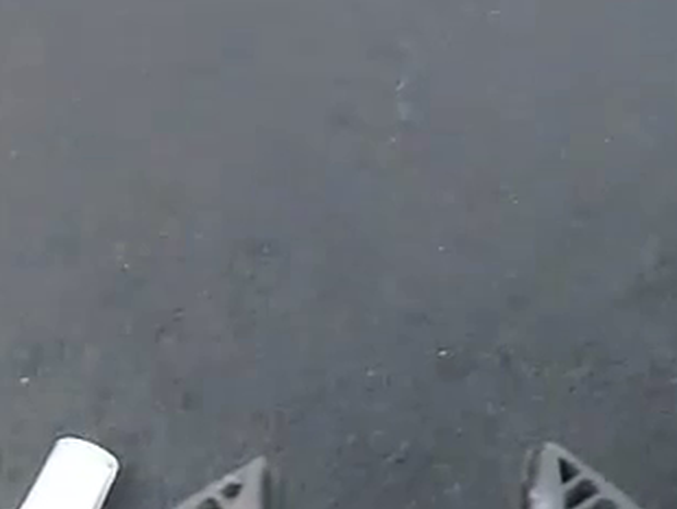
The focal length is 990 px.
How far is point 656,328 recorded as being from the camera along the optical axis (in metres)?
0.254

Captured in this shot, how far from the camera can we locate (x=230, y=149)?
325 mm

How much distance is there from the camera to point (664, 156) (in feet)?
0.935

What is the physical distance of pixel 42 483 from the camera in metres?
0.258

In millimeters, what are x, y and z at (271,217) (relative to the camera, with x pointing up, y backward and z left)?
(11, -305, 20)

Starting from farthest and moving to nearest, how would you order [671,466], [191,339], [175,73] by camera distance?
[175,73] → [191,339] → [671,466]

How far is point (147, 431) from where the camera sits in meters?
0.271

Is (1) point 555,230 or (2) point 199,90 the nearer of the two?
(1) point 555,230

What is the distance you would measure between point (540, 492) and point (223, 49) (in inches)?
10.14

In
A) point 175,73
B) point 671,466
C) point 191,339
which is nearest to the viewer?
point 671,466

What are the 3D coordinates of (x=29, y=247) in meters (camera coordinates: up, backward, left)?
(0.002, -0.320, 0.099)

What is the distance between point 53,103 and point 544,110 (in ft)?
0.564

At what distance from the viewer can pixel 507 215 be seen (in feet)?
0.937

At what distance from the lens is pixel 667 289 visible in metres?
0.260

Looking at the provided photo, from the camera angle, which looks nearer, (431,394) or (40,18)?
(431,394)

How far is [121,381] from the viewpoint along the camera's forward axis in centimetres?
28.2

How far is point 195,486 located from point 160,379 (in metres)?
0.036

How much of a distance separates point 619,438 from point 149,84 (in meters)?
0.204

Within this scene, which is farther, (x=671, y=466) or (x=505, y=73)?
(x=505, y=73)

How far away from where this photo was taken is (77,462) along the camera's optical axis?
0.851 ft

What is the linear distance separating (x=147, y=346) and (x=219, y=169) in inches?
2.61

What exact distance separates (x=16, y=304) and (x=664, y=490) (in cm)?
19.7

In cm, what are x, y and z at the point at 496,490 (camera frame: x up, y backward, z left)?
(-5.8, -23.8, -3.9)
